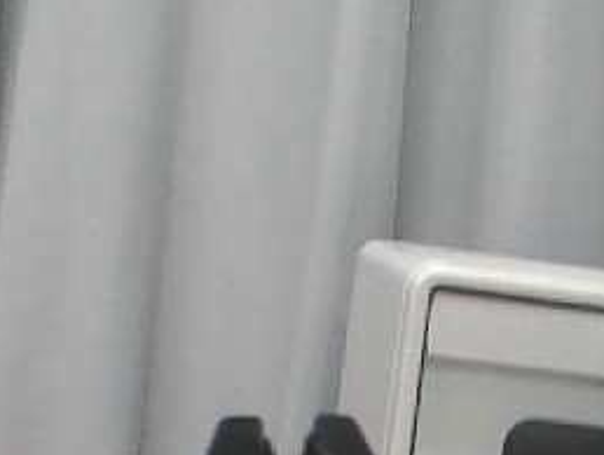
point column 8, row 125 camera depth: 0.68 m.
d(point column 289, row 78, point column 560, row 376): 0.31 m.
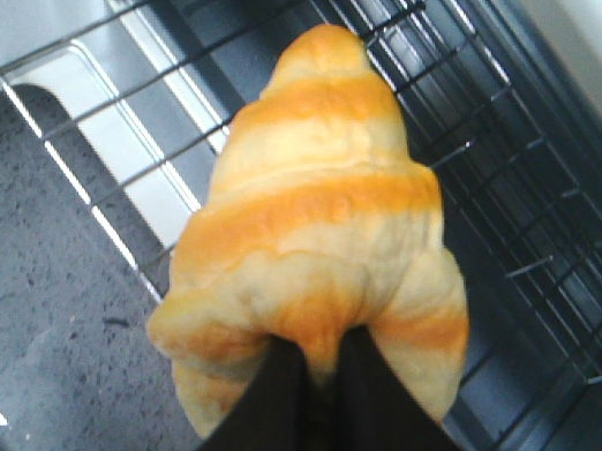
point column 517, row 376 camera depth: 0.25 m.
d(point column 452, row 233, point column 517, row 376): 0.07 m.
